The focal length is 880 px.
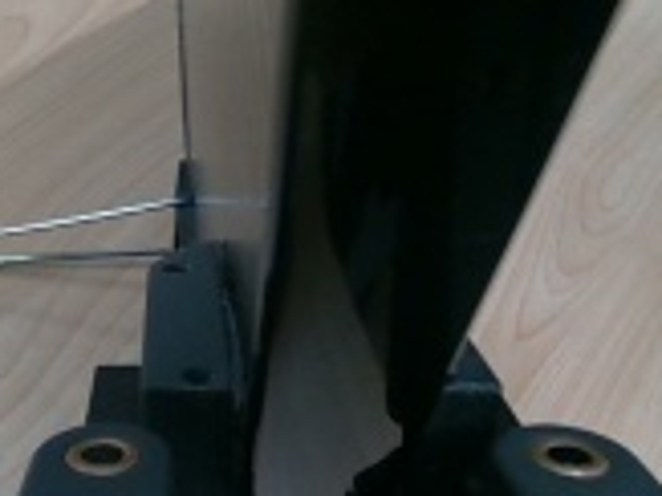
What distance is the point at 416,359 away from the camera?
68 mm

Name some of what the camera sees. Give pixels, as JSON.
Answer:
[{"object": "wire clip", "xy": [71, 241]}]

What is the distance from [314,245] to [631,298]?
13.28 inches

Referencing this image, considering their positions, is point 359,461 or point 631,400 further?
point 631,400

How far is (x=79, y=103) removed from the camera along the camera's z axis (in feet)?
1.049

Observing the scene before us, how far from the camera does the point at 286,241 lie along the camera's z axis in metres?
0.062

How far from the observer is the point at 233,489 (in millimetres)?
83

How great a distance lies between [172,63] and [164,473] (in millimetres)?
299

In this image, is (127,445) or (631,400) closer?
(127,445)

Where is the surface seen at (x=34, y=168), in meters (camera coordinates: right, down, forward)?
(-0.102, -0.027, 0.294)

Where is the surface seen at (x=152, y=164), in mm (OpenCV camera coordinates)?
(-65, -30, 316)

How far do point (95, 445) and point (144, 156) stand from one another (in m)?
0.252

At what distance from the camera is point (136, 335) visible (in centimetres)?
27.1

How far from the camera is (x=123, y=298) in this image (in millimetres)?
277

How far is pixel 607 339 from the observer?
1.167 feet

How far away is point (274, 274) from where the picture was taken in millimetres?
66

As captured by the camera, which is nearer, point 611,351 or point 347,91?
point 347,91

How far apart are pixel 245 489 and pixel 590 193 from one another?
1.133 ft
